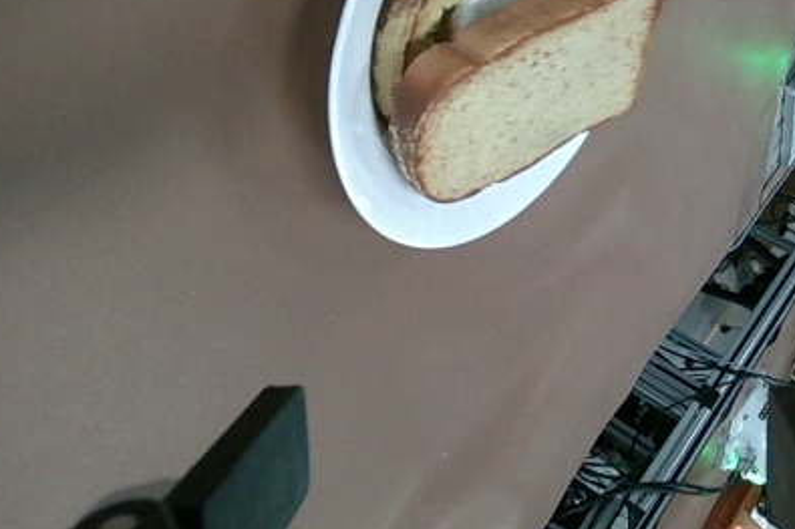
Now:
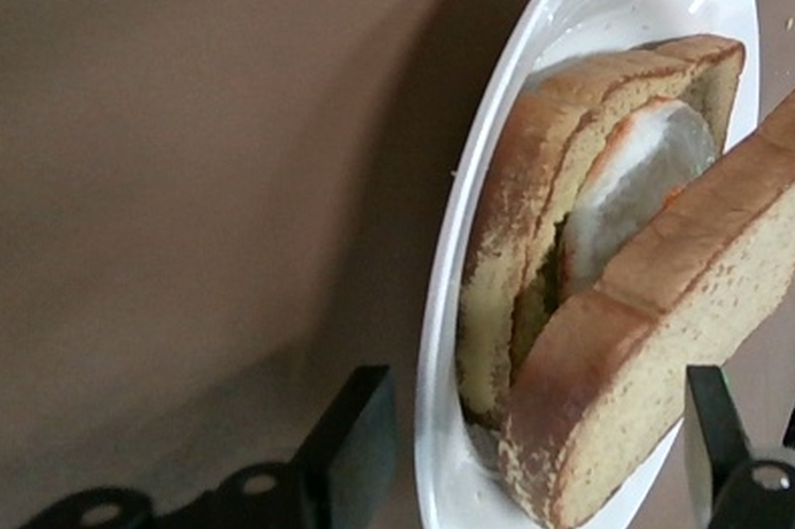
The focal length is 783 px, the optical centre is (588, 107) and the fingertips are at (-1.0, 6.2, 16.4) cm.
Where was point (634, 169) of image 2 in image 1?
out of view
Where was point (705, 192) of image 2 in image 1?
[533, 2]
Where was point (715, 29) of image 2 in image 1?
out of view
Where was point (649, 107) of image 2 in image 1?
out of view
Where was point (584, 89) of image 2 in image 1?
out of view
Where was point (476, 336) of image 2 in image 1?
[384, 64]
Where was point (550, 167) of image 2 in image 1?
out of view
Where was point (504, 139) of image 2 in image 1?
out of view
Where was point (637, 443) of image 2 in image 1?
[488, 161]
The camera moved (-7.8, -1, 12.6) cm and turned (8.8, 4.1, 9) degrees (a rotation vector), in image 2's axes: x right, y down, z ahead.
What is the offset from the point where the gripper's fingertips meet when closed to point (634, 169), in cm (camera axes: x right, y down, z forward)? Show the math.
In image 1: out of view, so can't triangulate
Depth ≈ 22.1 cm
Right of the camera = (x - centre x) * depth / focal length = (634 - 588) * 22.1 / 783 = 1.3 cm
Down from the camera = (y - centre y) * depth / focal length = (169 - 107) * 22.1 / 783 = 1.7 cm
Offset = (right, down, depth) - fingertips = (1.3, 1.7, 22.1) - (-1.0, 6.2, 16.4) = (2.3, -4.5, 5.7) cm
If I closed now, would that point be between the fingertips? no
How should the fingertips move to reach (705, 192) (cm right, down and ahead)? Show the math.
In image 1: (533, 2)
Lens distortion: small
Corrected for the turn = (533, 2) rotated by (-8.8, -4.1, -9) degrees = (471, 136)
Disparity in x = 471 - 705 = -234 px
Pixels from centre = 471 - 588 = -117 px
Depth = (focal length * move right - pixels from centre * move ahead) / disparity = (783 * (-7.8) - (-117) * 12.6) / (-234) = (-6107.4 - (-1474.2)) / (-234) = -4633.2 / (-234) = 19.8 cm
Right of the camera = (x - centre x) * depth / focal length = (705 - 588) * 19.8 / 783 = 3.0 cm
Down from the camera = (y - centre y) * depth / focal length = (192 - 107) * 19.8 / 783 = 2.1 cm
Offset = (right, down, depth) - fingertips = (3.0, 2.1, 19.8) - (-1.0, 6.2, 16.4) = (4.0, -4.1, 3.4) cm
If I closed now, would that point be between the fingertips? no
